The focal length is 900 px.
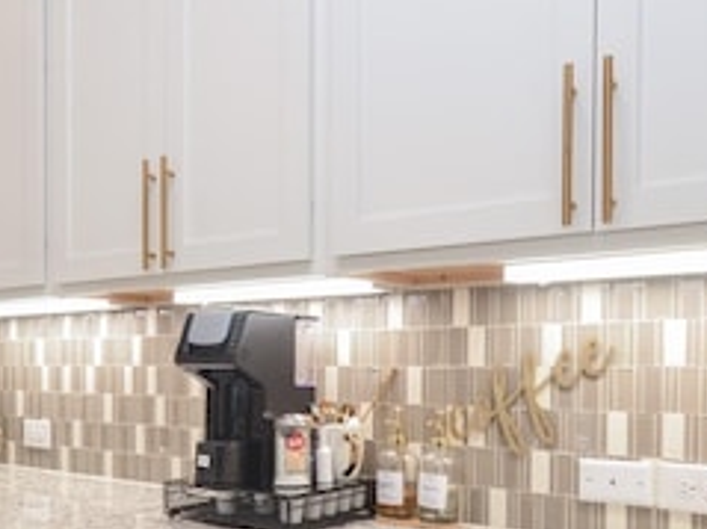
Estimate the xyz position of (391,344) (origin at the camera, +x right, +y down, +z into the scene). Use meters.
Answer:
(0.07, 0.17, 1.91)

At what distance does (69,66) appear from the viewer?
2.06 metres

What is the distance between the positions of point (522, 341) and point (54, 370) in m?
1.44

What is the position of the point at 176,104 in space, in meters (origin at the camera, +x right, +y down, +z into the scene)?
(-0.37, -0.32, 1.85)

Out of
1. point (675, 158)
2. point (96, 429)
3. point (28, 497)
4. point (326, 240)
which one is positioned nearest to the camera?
point (675, 158)

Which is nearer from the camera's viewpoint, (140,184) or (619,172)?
(619,172)

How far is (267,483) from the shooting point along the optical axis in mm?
1722

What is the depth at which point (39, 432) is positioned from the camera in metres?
2.54

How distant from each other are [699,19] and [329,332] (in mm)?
967

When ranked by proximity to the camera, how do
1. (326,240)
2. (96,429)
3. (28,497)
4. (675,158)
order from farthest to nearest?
(96,429)
(28,497)
(326,240)
(675,158)

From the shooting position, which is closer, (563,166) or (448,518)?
(563,166)

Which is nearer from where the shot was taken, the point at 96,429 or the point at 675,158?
the point at 675,158

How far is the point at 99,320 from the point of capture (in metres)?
2.44

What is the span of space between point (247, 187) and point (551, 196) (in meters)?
0.60

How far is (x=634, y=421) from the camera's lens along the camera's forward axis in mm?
1599

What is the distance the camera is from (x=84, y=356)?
8.09 feet

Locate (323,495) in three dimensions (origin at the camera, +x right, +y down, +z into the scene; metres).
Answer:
(-0.06, 0.44, 1.68)

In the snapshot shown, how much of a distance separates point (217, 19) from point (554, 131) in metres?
0.73

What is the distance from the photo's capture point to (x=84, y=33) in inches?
80.3

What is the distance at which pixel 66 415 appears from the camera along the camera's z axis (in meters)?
2.49

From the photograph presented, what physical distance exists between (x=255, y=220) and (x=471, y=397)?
0.54 meters

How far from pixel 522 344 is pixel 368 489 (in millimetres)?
414

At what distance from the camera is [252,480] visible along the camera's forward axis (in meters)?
1.71
